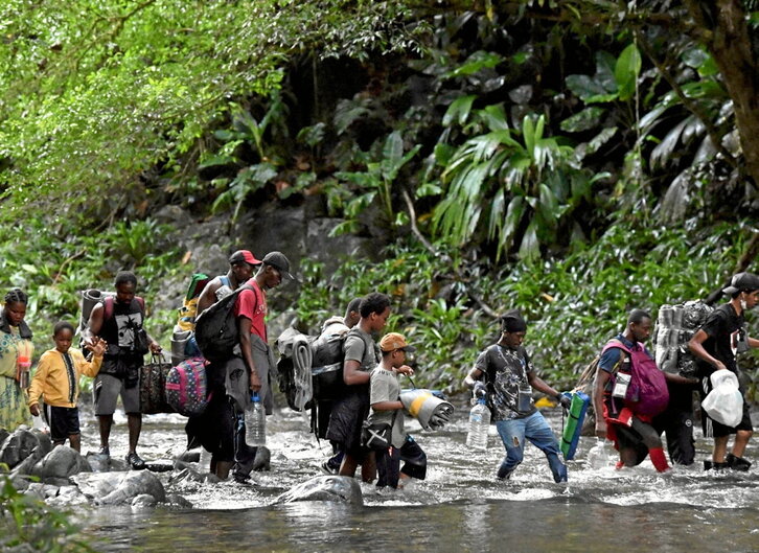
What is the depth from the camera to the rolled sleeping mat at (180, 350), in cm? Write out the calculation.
Opposite edges: (183, 331), (174, 365)
Physical span across the line of sight ≈ 31.1 cm
Apparent span = √((183 − 174)² + (365 − 331)²) = 35 px
Focal length ≈ 2190 px
Depth = focal length × physical span ÷ apparent span = 2190 × 31.1 ÷ 35 = 1946.0 cm
